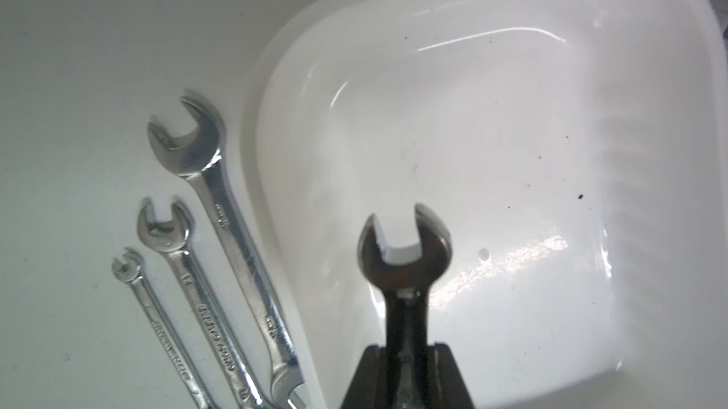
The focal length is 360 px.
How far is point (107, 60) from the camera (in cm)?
17.8
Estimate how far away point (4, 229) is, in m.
0.191
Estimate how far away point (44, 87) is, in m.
0.179
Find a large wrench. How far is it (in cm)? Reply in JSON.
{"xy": [188, 154], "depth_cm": 18.6}
